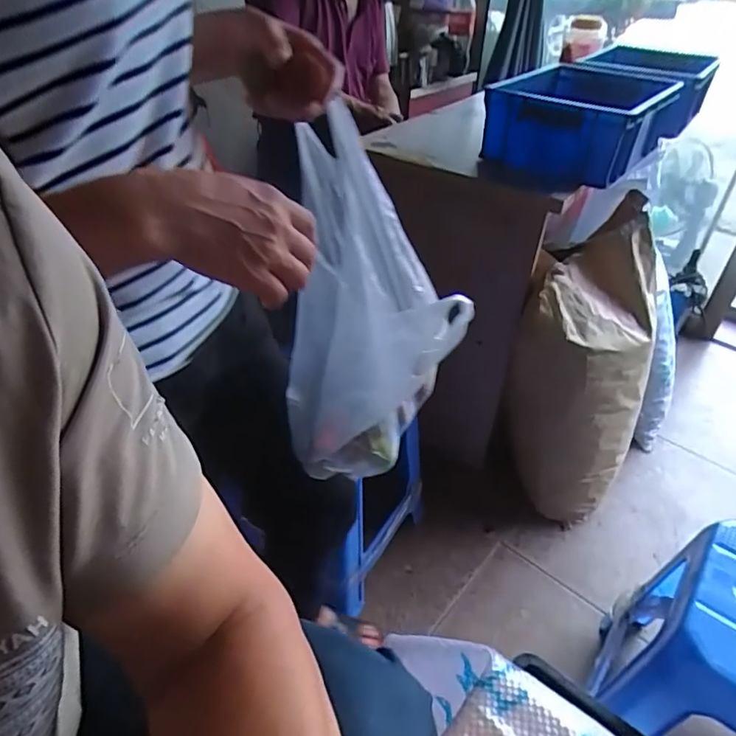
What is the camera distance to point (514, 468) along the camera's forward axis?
4.210 feet

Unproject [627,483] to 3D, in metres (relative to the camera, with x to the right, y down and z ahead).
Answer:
(0.665, 0.296, 1.371)

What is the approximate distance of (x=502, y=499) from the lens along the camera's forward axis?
1312mm

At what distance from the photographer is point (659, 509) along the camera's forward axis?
1.343 m

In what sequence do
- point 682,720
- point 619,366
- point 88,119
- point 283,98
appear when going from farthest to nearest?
point 619,366 → point 682,720 → point 283,98 → point 88,119

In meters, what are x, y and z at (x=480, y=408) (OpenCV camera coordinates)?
(0.268, 0.097, 1.273)

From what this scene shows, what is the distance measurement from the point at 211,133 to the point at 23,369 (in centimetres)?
40.8

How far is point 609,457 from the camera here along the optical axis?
1.202 m

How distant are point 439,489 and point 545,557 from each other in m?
0.292

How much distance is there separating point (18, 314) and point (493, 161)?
0.969 meters

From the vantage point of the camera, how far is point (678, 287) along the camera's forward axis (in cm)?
171.2

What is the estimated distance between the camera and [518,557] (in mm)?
1236

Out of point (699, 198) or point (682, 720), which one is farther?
point (699, 198)

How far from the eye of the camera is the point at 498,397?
1238 millimetres

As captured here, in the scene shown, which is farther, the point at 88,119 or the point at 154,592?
the point at 88,119

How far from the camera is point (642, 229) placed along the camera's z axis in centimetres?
109.8

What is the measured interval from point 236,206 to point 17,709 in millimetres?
267

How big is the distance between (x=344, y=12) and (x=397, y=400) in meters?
1.029

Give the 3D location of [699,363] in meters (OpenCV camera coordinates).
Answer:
(1.126, -0.014, 1.816)

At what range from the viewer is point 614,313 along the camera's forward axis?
1089mm

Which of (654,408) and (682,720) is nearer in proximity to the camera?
(682,720)

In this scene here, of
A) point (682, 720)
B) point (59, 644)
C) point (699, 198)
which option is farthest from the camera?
point (699, 198)

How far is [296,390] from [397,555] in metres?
0.732
